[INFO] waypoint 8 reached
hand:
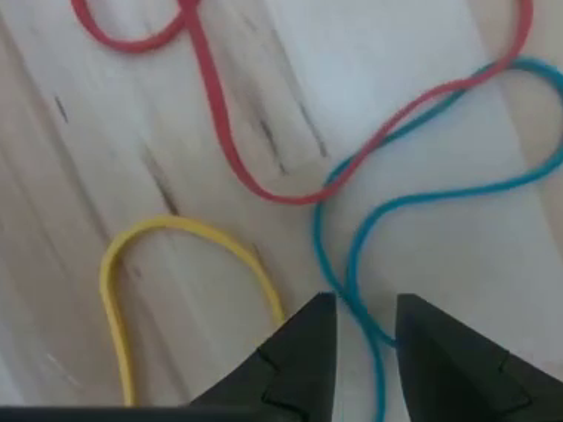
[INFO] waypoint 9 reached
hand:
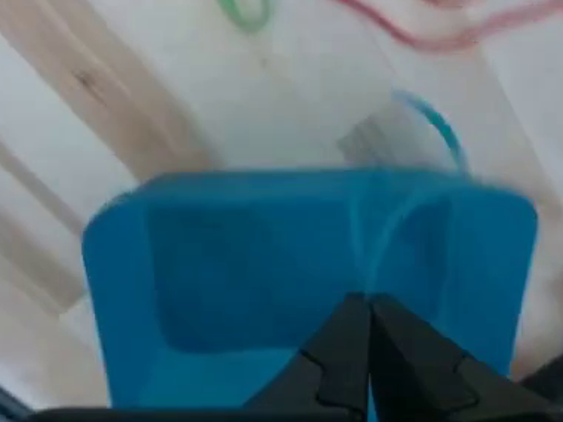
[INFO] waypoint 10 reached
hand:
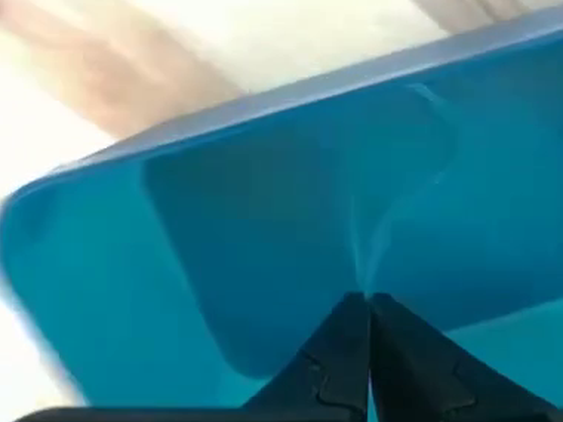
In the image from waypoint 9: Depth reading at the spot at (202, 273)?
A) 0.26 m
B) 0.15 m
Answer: A)
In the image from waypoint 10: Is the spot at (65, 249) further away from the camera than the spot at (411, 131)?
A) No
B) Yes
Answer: A)
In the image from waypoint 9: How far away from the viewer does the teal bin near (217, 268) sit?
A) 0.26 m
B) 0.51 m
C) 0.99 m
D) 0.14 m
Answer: A)
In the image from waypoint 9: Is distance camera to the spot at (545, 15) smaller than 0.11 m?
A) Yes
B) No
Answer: B)
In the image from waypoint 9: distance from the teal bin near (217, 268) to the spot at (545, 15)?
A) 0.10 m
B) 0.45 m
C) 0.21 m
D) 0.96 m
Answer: C)
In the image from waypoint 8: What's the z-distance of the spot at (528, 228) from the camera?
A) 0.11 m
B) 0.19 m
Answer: A)
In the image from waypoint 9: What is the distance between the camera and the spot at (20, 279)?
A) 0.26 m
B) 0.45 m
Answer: A)
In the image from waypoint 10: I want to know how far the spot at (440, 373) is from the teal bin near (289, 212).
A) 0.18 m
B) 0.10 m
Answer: B)
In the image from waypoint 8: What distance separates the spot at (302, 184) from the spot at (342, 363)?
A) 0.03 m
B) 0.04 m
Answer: B)
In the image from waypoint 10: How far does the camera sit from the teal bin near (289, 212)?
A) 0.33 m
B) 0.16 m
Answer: B)
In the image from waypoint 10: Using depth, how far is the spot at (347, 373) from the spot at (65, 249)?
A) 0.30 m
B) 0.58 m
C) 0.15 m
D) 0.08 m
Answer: D)
